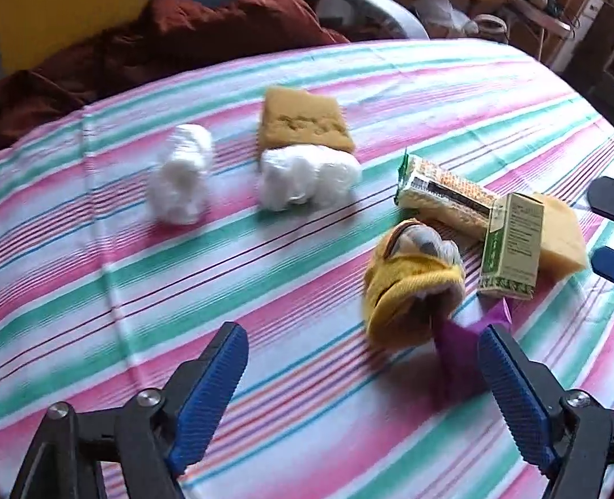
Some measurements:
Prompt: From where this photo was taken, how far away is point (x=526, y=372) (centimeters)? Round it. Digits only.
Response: 8

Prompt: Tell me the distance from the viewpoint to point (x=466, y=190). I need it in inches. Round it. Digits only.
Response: 10

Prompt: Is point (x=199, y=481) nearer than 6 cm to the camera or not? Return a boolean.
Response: False

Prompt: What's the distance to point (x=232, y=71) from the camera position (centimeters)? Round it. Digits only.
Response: 33

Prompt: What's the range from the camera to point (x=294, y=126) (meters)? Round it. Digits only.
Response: 0.25

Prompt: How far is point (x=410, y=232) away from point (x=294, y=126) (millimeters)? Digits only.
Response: 126

